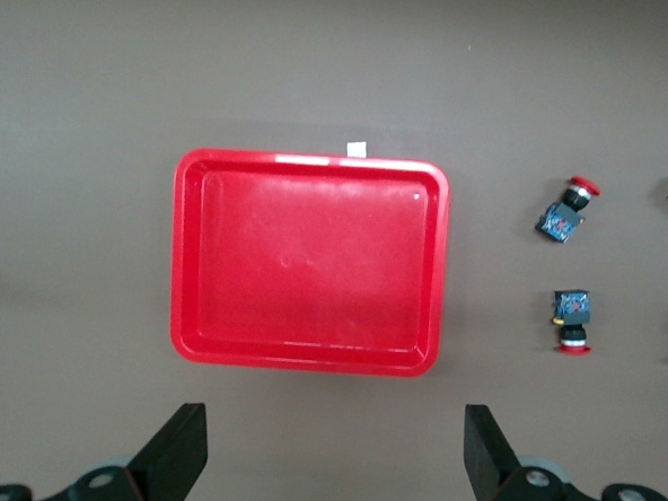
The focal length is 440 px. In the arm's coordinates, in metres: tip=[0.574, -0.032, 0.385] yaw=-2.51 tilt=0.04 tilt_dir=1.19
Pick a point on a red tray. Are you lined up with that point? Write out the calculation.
Red tray: at (310, 261)
Going straight down, the gripper lands at: (368, 262)
Offset right in the image ≈ -0.073 m
Offset up in the image ≈ 0.003 m
Image right, in the arm's axes = (cos(yaw), sin(yaw)) = (cos(-2.51), sin(-2.51)) = (-0.807, -0.590)
Image up, in the arm's axes = (-sin(yaw), cos(yaw)) = (0.590, -0.807)
Move = offset right × image right + offset up × image up = -0.073 × (-0.807, -0.590) + 0.003 × (0.590, -0.807) = (0.061, 0.041) m
Goal = tip + move = (0.574, -0.032) + (0.061, 0.041) = (0.635, 0.009) m
Distance to move = √(0.061² + 0.041²) = 0.073 m
Lined up (within 0.02 m)? 0.073 ≥ 0.02, so no
